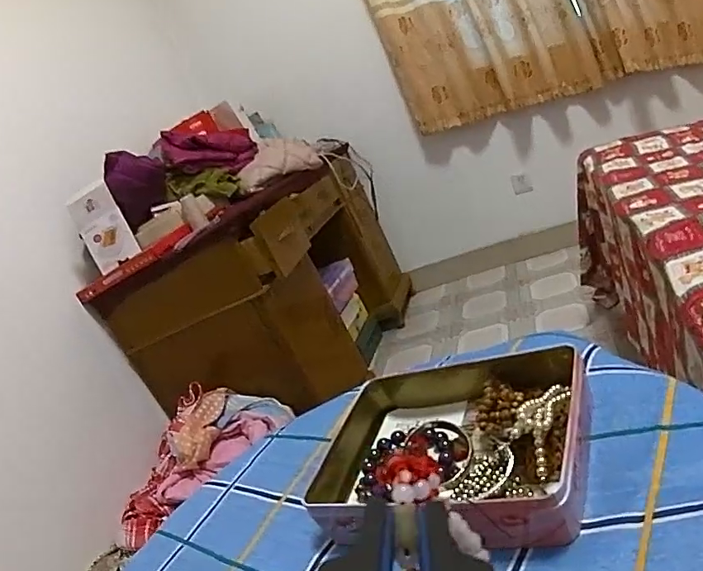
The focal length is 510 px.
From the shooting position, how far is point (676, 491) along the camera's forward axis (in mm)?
237

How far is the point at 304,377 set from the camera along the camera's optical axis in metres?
1.368

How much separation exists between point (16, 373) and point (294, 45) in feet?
5.706

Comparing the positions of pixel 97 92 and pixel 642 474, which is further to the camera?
pixel 97 92

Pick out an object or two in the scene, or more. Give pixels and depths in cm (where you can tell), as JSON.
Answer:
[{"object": "red knot", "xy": [409, 469]}, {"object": "pink tin box", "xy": [534, 524], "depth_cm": 25.8}]

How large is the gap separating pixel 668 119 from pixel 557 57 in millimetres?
564

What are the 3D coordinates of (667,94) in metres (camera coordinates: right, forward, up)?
(1.310, 1.777, 0.903)

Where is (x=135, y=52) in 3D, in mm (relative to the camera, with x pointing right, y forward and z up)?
(-966, 1965, 1085)

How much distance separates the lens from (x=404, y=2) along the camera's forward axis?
1894 mm

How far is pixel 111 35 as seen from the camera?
6.048 feet

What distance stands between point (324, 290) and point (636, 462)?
1.333m

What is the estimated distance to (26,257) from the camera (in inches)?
49.85

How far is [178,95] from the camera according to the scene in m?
2.175

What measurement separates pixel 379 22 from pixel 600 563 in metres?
2.150

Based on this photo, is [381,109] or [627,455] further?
[381,109]

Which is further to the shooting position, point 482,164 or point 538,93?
point 482,164

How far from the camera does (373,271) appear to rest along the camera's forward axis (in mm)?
2103

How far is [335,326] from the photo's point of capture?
158.1 cm
